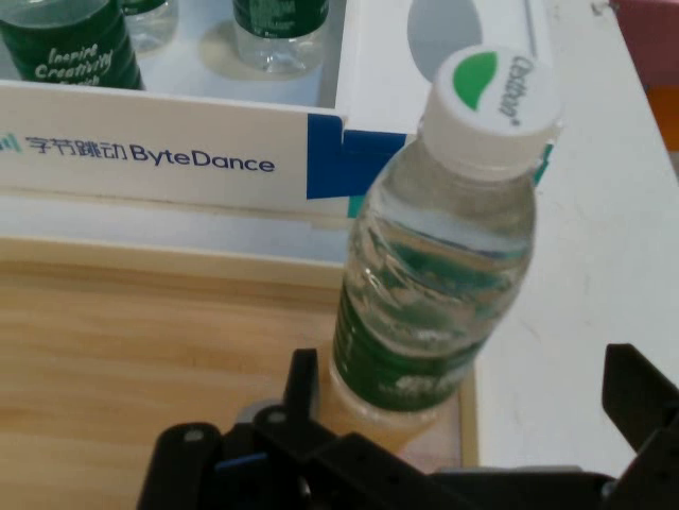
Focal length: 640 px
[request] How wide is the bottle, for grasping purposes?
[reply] Roughly 5.6 centimeters.
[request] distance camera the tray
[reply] Roughly 31.5 centimeters.
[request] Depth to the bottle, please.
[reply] Roughly 19.1 centimeters.
